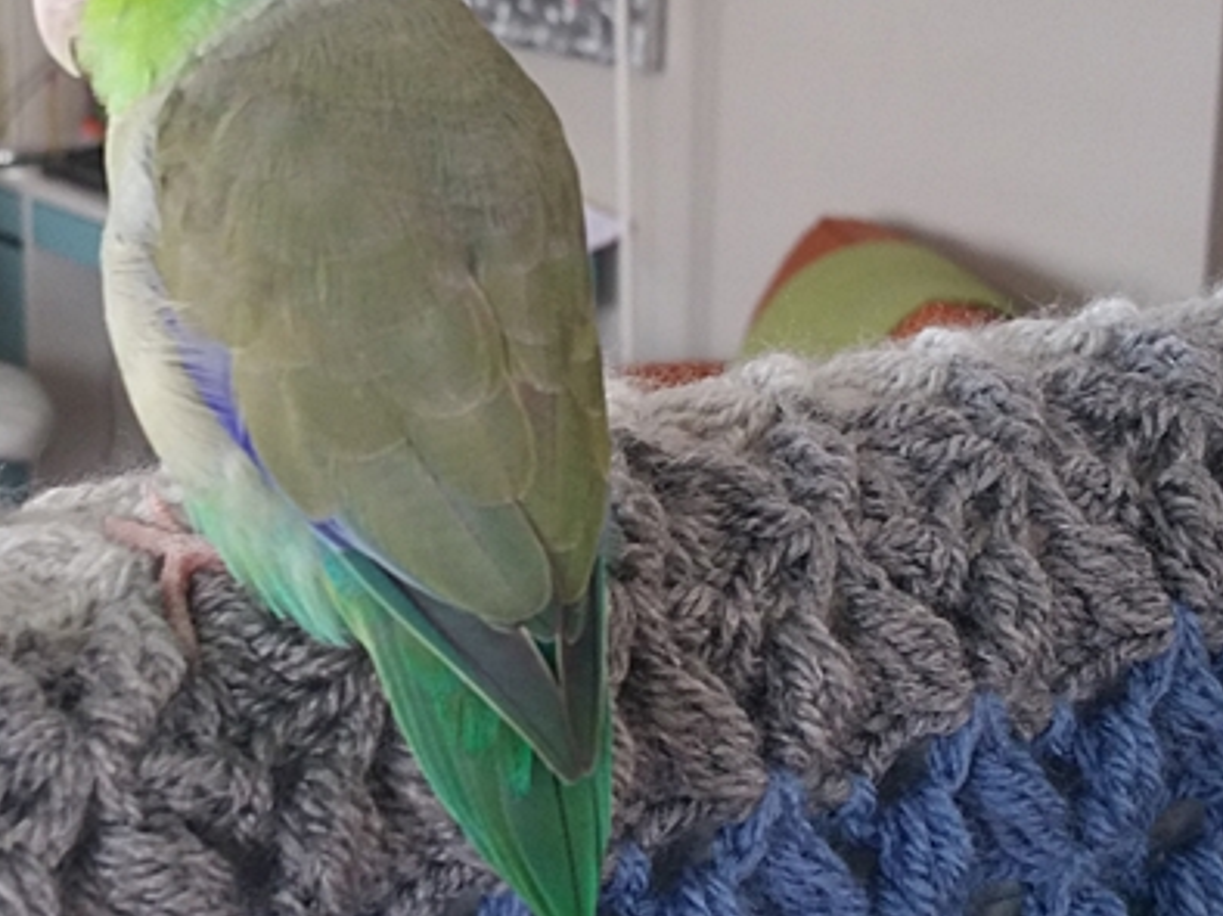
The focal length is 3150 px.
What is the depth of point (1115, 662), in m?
2.24
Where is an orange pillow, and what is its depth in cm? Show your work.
Location: (864, 293)
Opposite edges: (755, 305), (1013, 299)
Size in pixels = sqrt((1013 - 755)**2 + (305 - 299)**2) = 258 px
Real size ~ 33.5 cm
Depth = focal length * real size / size in pixels = 3150 * 33.5 / 258 = 409.0 cm
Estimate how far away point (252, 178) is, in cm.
223.6
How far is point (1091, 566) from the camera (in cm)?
222.6
